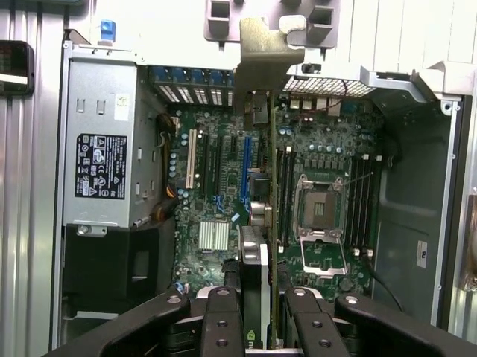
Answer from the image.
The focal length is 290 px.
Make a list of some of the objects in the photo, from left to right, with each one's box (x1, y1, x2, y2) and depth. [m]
1. black smartphone: [0, 40, 35, 97], 0.435 m
2. green motherboard: [168, 100, 382, 300], 0.440 m
3. silver heatsink: [198, 221, 230, 251], 0.442 m

